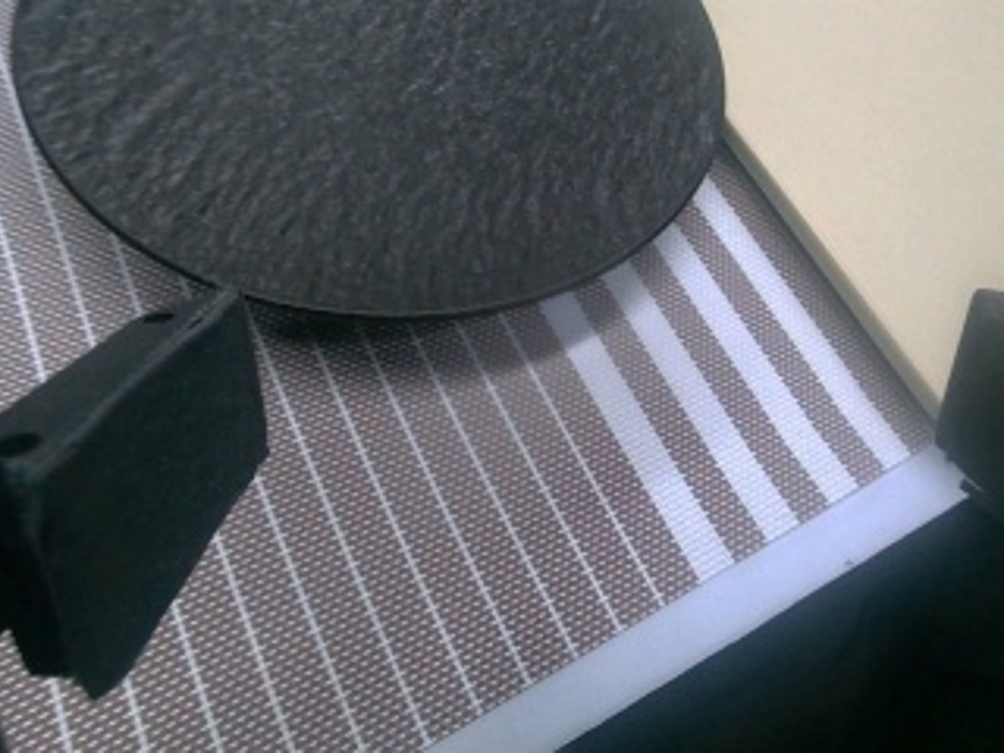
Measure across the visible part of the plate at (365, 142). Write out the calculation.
Actual span: about 18.1 cm
Edges: (45, 158), (713, 158)
Span in pixels = 713 - 45 = 668 px
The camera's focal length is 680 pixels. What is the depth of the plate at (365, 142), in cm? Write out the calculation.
Depth = focal length * actual span / span in pixels = 680 * 18.1 / 668 = 18.4 cm
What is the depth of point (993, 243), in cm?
23.7
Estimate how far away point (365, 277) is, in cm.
17.3
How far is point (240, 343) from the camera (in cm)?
7.9
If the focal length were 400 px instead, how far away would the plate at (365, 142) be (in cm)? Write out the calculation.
Depth = focal length * actual span / span in pixels = 400 * 18.1 / 668 = 10.8 cm
